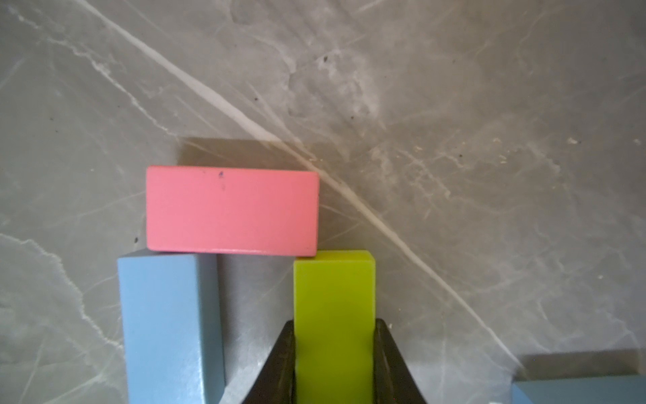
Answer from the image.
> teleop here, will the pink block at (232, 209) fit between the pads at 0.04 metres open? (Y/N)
Y.
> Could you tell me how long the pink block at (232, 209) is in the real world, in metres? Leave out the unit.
0.060
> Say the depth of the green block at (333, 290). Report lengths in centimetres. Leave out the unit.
7.9
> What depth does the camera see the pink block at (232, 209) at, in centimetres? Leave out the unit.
8.0
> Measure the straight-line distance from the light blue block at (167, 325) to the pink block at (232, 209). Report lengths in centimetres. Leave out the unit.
4.7
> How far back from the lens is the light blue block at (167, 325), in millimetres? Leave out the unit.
83
